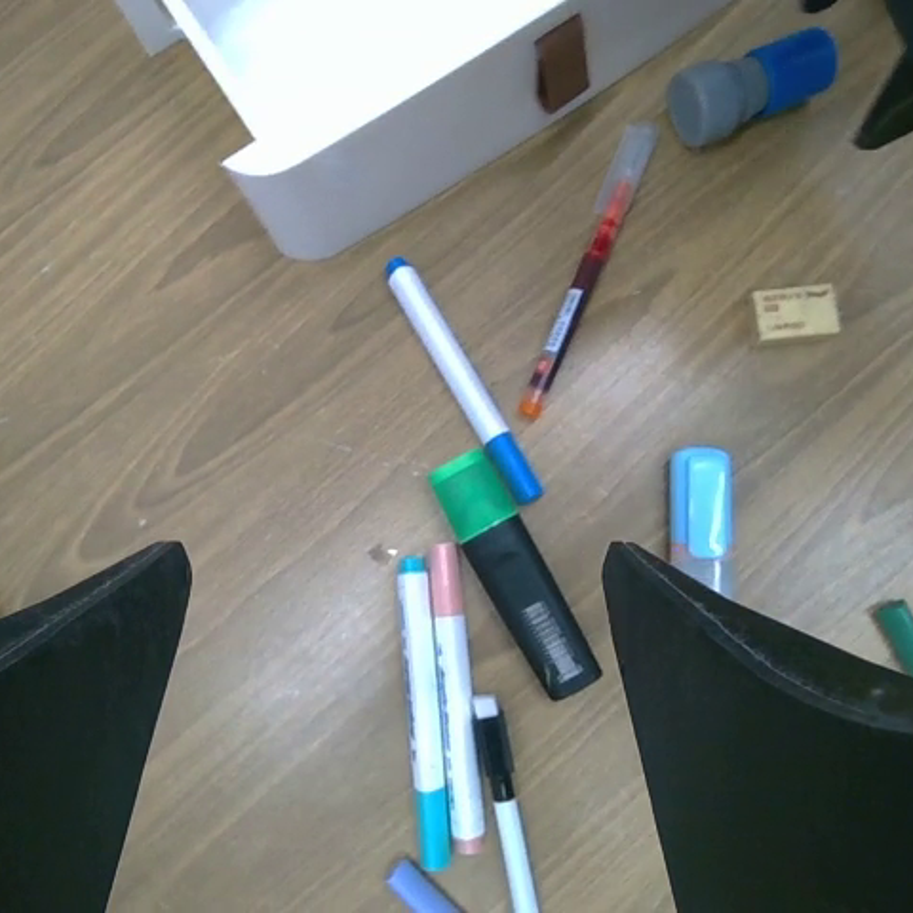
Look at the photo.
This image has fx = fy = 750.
(1) If the arm is centered on the green cap @ (472, 495) and needs to be centered on the red pen @ (621, 185), does it move left or right in the camera view?
Solution: right
(2) To slide the tan eraser @ (803, 312) away from the centre of the photo, which side of it should I push, left or right?
Solution: left
(3) Hauling the red pen @ (621, 185) over to the green cap @ (472, 495), which side of the red pen @ (621, 185) is the trailing side, right or left?
Solution: right
(4) If the robot must leave behind whichever item appears nearer the bottom of the photo, which of the red pen @ (621, 185) or the green cap @ (472, 495) does it take?
Solution: the red pen
